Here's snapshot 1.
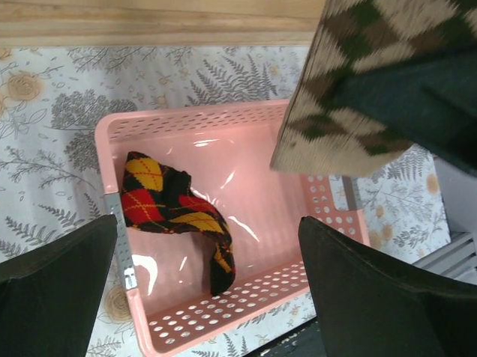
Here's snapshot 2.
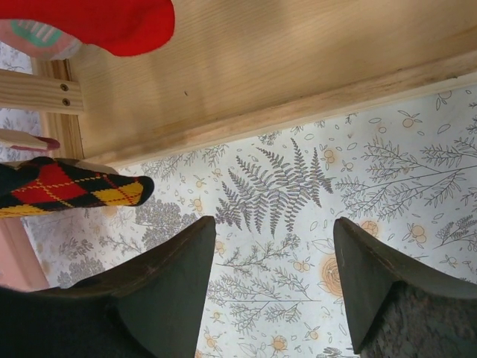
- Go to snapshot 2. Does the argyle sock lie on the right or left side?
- Left
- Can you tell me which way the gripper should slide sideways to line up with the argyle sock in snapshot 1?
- Left
